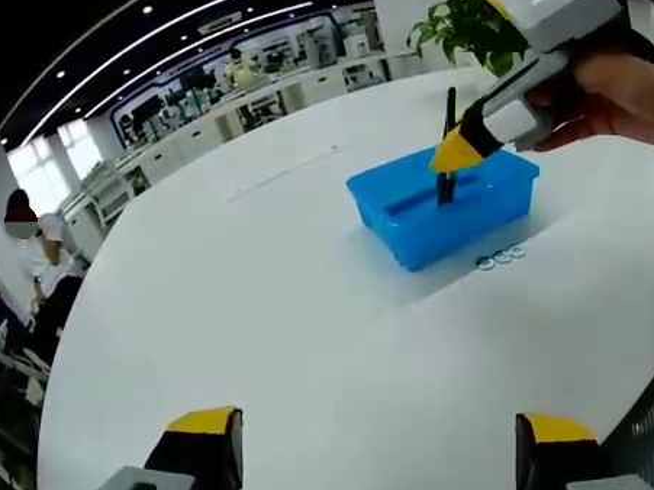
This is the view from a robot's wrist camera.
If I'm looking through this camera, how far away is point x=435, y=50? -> It's about 234.4 centimeters away.
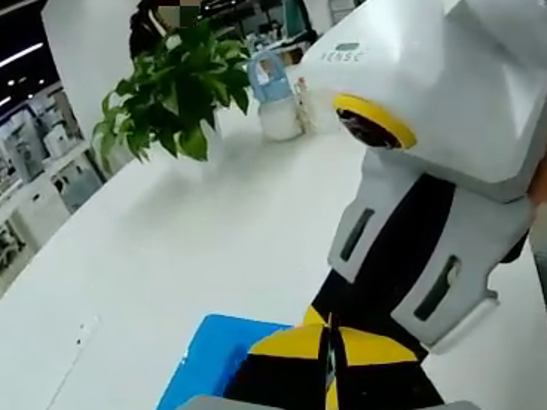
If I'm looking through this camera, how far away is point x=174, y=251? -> It's about 50.6 centimeters away.
